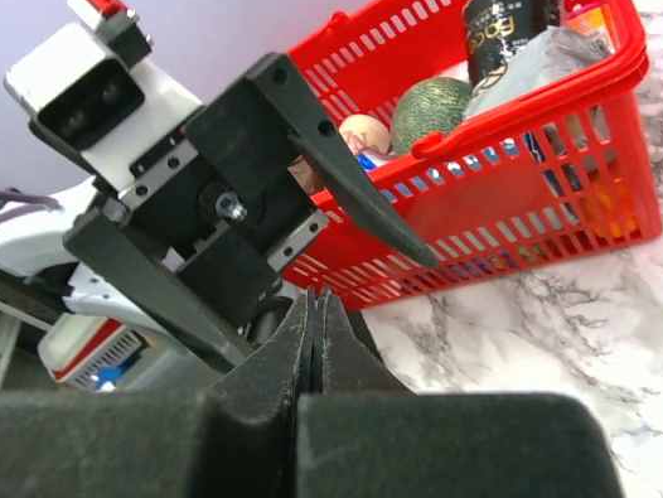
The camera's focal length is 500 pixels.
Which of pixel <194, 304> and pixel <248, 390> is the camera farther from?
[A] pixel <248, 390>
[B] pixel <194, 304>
[B]
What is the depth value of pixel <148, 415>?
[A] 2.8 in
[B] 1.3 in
[B]
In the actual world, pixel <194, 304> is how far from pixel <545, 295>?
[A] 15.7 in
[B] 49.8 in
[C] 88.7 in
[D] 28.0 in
[A]
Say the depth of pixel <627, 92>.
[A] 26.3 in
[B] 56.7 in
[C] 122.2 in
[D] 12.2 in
[D]
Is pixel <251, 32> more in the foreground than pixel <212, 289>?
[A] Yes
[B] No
[B]
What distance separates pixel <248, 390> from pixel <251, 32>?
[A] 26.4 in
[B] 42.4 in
[A]
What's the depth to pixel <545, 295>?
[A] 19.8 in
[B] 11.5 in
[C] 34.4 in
[A]
